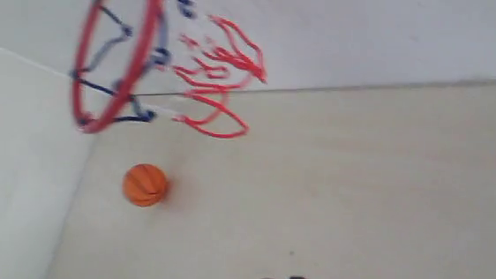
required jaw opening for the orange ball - 0.063 m
